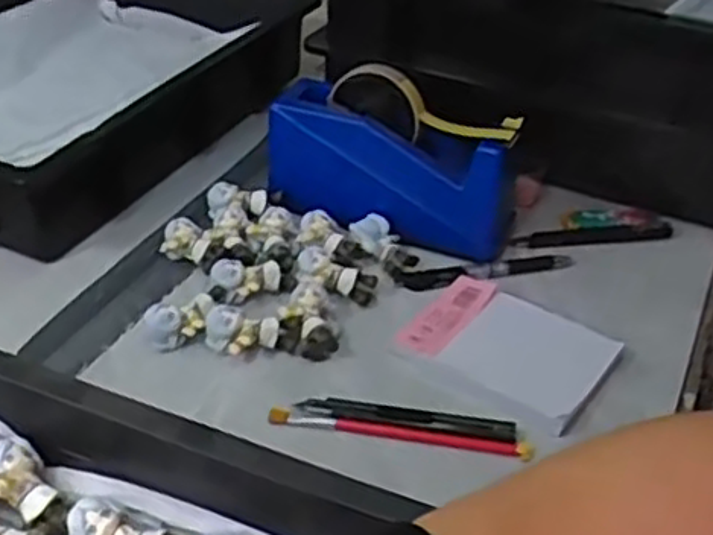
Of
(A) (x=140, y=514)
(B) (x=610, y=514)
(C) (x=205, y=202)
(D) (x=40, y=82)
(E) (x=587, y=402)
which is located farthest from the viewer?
(D) (x=40, y=82)

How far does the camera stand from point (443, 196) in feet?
2.19

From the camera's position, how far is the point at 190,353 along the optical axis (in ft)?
2.02

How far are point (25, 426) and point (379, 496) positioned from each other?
0.677 feet

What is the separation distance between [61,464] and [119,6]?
2.074ft

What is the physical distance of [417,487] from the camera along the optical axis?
552mm

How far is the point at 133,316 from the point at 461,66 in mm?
316

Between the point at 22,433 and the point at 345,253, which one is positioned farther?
the point at 345,253

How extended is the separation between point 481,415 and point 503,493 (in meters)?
0.23

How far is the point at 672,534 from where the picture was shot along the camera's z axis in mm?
332

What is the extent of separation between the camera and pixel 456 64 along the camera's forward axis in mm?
701

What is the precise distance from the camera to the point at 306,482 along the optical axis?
423 millimetres

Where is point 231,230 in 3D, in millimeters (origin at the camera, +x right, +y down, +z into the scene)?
(-97, -29, 693)

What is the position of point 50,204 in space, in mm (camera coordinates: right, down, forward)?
(-232, -48, 676)

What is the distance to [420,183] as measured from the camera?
67.0cm

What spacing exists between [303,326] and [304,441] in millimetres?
87

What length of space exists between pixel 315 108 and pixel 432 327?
0.20m

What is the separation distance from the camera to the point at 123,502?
45.6 cm

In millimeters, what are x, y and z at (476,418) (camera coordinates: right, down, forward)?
(75, 94, 562)

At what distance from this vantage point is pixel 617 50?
660 millimetres

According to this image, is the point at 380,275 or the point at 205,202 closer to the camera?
the point at 380,275

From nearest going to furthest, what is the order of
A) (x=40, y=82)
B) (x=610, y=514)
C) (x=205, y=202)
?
(x=610, y=514), (x=205, y=202), (x=40, y=82)

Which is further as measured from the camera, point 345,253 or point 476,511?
point 345,253
